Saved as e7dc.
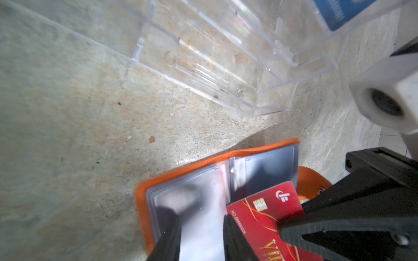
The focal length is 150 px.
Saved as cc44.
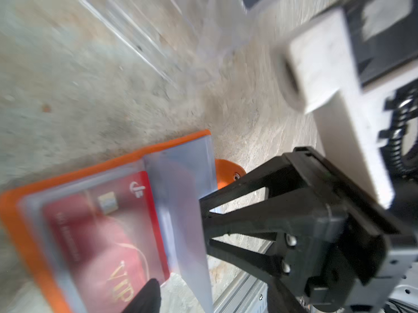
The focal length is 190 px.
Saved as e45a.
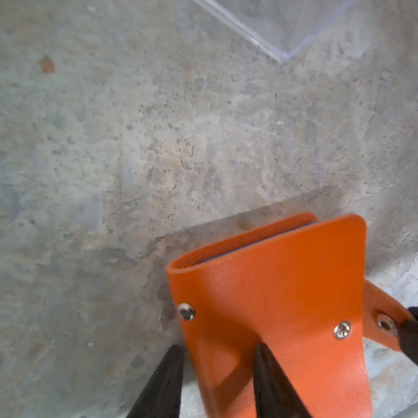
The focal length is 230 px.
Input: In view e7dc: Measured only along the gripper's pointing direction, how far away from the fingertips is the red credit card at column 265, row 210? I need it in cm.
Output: 2.1
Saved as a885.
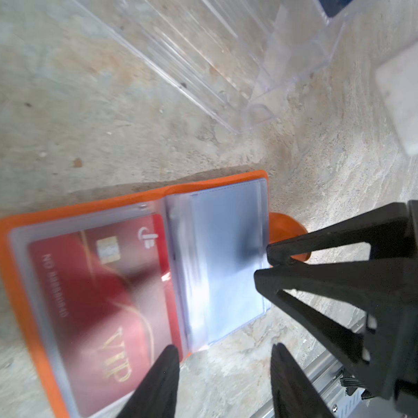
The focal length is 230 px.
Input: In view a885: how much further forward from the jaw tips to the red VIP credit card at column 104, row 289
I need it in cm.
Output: 2.4
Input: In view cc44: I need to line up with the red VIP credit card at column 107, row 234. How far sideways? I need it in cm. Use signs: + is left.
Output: 6.6
